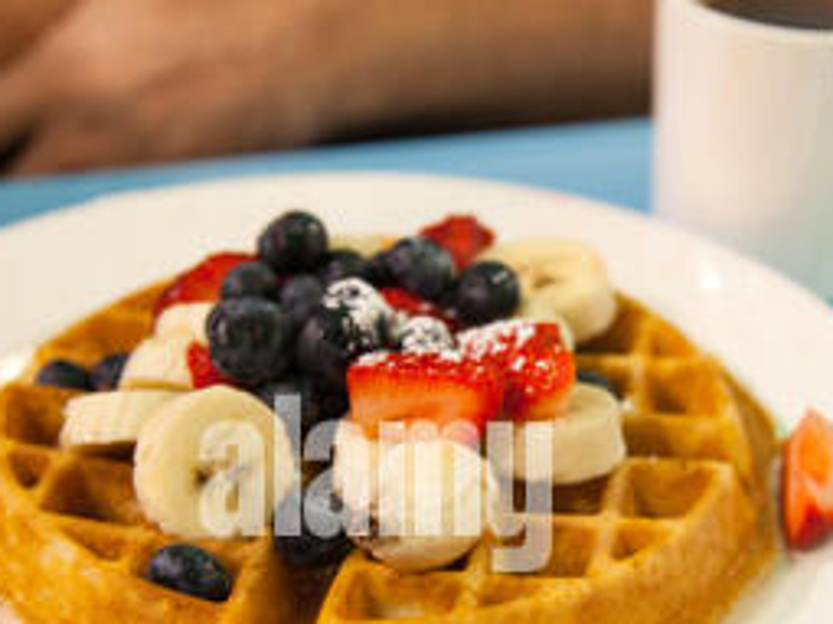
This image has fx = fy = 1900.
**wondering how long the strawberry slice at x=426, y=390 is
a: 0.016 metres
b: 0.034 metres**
b: 0.034 metres

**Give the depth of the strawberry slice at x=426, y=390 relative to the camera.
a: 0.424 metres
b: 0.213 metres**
a: 0.424 metres

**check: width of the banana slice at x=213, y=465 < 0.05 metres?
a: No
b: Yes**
b: Yes

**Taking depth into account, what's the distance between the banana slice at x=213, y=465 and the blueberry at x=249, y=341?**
0.031 metres

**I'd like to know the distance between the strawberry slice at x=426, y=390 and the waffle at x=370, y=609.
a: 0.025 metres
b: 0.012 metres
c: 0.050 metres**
c: 0.050 metres

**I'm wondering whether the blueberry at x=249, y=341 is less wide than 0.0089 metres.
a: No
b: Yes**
a: No

